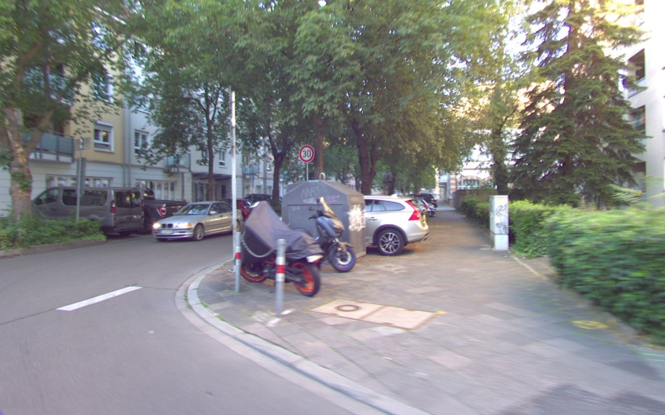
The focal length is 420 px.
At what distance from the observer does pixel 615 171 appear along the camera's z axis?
18661 millimetres

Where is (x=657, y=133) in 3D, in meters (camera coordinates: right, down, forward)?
(15.47, -3.47, 20.73)

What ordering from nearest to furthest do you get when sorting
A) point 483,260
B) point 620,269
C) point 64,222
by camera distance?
point 620,269 → point 483,260 → point 64,222

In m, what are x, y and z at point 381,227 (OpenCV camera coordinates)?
(1.24, 0.49, 10.79)

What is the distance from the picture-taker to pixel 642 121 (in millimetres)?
22551

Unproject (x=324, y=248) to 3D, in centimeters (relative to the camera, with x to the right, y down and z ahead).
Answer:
(-13, 56, 586)

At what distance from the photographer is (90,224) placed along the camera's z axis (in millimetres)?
14953

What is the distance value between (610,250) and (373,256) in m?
5.91

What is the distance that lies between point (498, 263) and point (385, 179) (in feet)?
99.0

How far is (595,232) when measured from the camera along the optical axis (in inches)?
199

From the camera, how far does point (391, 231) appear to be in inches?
422

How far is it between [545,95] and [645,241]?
1813 centimetres

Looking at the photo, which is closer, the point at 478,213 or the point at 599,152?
the point at 599,152

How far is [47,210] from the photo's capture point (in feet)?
52.7

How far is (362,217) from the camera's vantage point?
10.0 meters

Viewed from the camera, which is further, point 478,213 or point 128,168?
point 128,168

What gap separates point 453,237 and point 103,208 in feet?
42.5

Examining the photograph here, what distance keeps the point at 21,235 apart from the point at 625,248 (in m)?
14.2

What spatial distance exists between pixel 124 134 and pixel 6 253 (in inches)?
588

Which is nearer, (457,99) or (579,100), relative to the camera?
(457,99)

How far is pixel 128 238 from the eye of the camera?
17053mm

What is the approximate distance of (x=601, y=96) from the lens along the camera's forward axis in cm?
1814

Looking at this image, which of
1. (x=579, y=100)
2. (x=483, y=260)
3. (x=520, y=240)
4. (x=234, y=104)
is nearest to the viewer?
(x=234, y=104)
